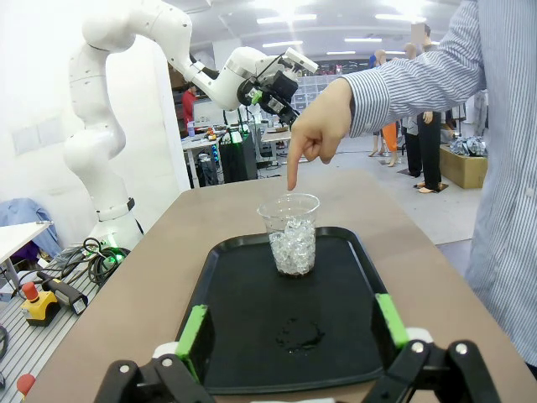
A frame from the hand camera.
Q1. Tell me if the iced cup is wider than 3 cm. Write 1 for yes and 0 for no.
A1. 1

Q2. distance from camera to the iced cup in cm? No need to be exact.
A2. 41 cm

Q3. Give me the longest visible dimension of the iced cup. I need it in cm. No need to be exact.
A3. 11 cm

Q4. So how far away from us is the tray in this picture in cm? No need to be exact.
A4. 32 cm

